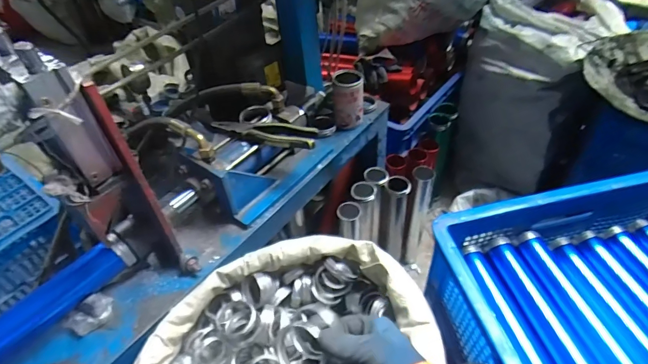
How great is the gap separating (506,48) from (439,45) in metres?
0.20

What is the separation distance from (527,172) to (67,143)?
44.72 inches

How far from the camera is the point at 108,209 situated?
0.46 m

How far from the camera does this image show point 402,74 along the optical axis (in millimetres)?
977

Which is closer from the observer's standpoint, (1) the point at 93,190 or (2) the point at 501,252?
(1) the point at 93,190

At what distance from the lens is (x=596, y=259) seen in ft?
2.33

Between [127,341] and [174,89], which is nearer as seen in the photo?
[127,341]

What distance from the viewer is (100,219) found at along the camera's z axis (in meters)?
0.45

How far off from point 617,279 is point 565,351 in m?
0.21

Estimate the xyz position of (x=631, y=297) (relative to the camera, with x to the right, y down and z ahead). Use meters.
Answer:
(0.527, 0.198, 0.654)

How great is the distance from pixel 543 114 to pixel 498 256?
0.52m

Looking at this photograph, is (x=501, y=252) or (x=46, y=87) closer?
(x=46, y=87)

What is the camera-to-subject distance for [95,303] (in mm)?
523

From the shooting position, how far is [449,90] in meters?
1.09

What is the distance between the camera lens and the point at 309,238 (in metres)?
0.60

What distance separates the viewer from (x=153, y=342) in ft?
1.69

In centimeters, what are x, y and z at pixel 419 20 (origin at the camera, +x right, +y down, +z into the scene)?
(24.2, -40.9, 96.4)

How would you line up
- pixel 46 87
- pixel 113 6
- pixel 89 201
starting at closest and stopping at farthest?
pixel 46 87 < pixel 89 201 < pixel 113 6

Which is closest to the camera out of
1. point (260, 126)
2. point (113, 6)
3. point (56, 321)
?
point (56, 321)

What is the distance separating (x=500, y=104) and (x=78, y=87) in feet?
3.40

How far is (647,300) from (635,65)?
1.789 feet

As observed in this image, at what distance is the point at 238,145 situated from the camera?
67.3 centimetres

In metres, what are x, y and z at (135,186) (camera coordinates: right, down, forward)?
(-0.234, 0.006, 0.474)
